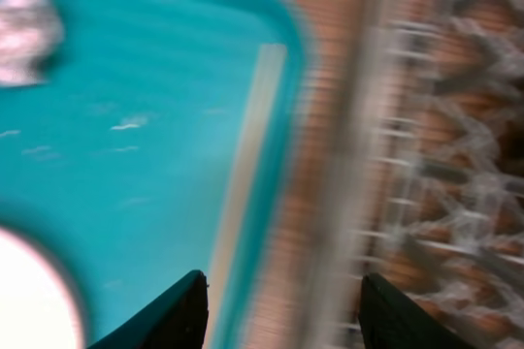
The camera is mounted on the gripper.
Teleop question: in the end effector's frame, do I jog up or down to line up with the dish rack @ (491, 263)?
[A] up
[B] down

[B] down

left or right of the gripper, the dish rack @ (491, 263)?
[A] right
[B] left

[A] right

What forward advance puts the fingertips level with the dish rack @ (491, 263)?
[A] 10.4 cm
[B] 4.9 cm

[A] 10.4 cm

